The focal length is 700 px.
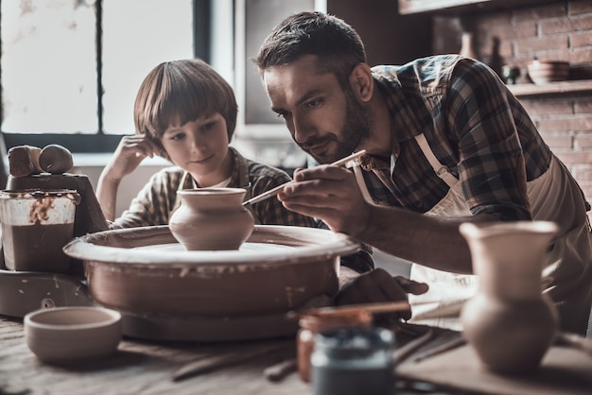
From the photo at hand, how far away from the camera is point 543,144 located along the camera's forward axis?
2.21 meters

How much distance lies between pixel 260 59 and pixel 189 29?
221 cm

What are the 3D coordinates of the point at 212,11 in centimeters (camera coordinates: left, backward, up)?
(51, -422, 112)

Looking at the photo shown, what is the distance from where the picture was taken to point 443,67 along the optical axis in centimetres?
203

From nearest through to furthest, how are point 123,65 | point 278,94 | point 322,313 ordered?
point 322,313 → point 278,94 → point 123,65

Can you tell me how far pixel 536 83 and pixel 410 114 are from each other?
2233 millimetres

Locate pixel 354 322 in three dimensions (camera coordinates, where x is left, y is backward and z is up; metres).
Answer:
(-0.09, -1.13, -0.20)

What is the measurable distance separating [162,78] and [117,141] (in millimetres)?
1314

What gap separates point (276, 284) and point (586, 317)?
1.37 meters

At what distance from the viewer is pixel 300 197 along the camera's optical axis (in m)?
1.62

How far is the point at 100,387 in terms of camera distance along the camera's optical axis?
114cm

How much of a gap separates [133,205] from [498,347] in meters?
2.01

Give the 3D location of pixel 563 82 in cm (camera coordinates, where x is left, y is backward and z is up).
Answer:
(-148, -387, 64)

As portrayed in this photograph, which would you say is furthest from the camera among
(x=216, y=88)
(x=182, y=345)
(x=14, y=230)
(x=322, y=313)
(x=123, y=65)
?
(x=123, y=65)

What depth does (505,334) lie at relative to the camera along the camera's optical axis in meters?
1.03

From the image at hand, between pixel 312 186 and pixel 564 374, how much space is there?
71 cm

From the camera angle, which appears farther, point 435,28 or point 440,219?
point 435,28

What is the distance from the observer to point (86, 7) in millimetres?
3729

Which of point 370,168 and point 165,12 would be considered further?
point 165,12

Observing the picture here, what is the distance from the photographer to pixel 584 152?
160 inches

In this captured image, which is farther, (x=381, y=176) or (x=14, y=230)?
(x=381, y=176)

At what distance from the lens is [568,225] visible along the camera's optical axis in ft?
7.31

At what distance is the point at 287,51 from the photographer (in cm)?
209
